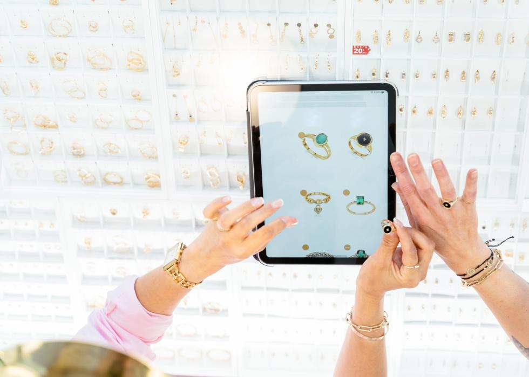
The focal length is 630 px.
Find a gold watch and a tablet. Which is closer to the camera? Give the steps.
Gold watch: at (174, 266), depth ≈ 72.0 cm
Tablet: at (323, 166), depth ≈ 98.2 cm
Comparison: 72.0 < 98.2
Closer to the camera: gold watch
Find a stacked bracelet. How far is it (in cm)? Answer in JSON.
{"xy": [368, 328], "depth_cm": 69.3}
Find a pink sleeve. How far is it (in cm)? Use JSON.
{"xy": [124, 323], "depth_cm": 70.2}
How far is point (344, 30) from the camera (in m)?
1.00
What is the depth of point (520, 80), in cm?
101.2
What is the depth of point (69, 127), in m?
1.12
